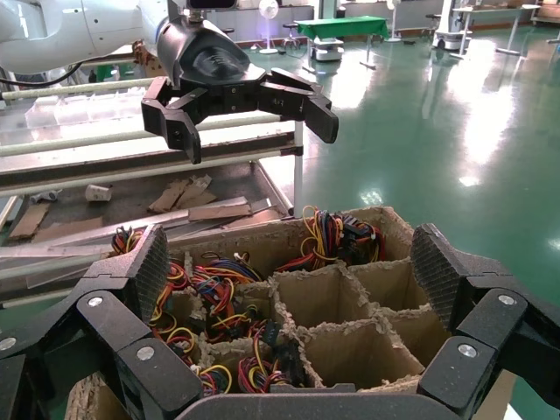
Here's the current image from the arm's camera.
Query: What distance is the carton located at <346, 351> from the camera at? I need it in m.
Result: 0.409 m
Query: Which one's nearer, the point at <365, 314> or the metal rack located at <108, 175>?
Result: the point at <365, 314>
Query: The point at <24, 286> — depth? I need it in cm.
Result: 117.6 cm
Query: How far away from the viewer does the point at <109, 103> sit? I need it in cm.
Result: 139.4 cm
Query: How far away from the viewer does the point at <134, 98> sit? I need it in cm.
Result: 143.7 cm
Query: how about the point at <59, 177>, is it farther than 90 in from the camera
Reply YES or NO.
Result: NO
